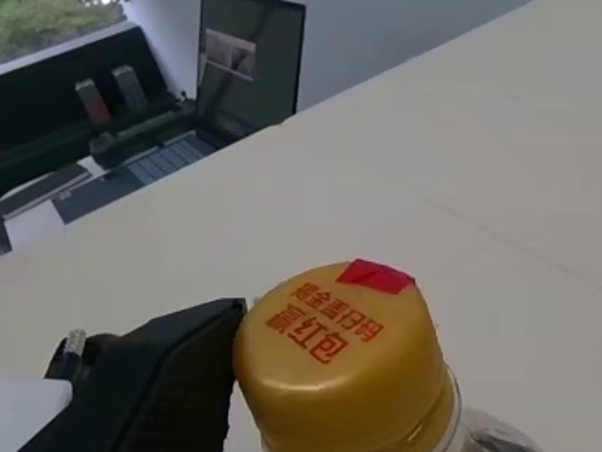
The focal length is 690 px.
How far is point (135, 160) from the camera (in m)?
0.982
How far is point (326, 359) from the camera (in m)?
0.088
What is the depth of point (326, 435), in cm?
8.8
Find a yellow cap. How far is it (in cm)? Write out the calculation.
Location: (339, 368)
Opposite edges: (253, 411), (439, 344)
Size in the image = sqrt((439 - 253)**2 + (411 - 344)**2) = 198 px
Actual size ~ 2.6 cm
Depth = focal length * actual size / size in the image = 690 * 2.6 / 198 = 9.1 cm
